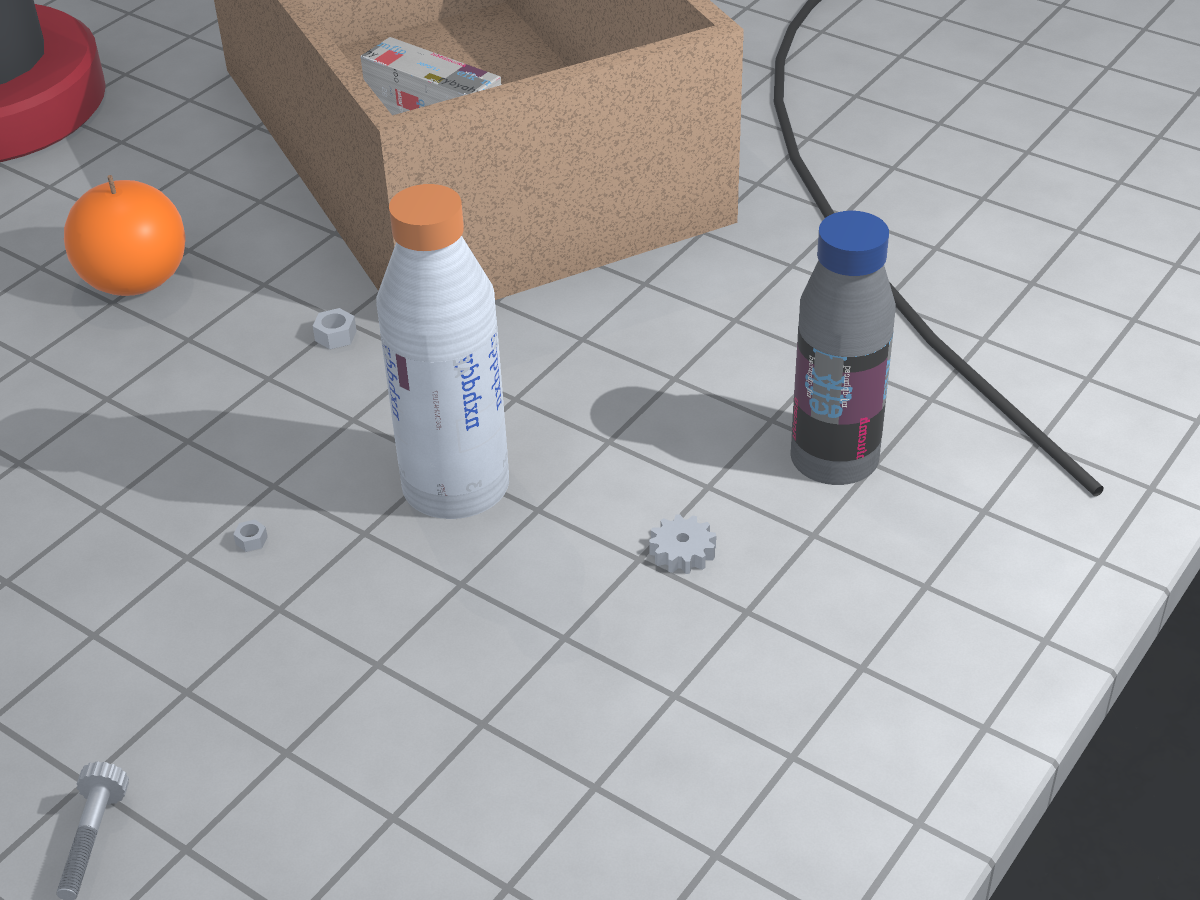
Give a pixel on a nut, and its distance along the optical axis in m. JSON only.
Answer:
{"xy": [334, 328], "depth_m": 0.919}

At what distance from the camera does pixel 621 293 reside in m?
0.95

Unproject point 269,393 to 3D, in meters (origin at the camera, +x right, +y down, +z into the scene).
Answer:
(-0.166, -0.028, 0.897)

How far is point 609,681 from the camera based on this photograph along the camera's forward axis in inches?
29.62

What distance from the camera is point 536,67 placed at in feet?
3.68

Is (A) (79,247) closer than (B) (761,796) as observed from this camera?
No

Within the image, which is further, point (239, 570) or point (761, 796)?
point (239, 570)

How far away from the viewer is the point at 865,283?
76.8 cm

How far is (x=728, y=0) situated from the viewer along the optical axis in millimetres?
1185

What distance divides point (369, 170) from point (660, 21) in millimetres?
195

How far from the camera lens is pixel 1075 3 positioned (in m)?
1.17

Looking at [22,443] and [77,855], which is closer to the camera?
[77,855]

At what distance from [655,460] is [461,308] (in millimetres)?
146

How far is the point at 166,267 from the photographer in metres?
0.94

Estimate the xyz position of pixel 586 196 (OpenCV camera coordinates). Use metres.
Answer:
(-0.007, -0.133, 0.935)

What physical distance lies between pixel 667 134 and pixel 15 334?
1.174 ft

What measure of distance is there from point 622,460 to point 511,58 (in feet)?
1.25

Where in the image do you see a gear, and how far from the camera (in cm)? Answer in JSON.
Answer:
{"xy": [682, 544], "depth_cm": 80.0}

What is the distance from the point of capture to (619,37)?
1.03 m
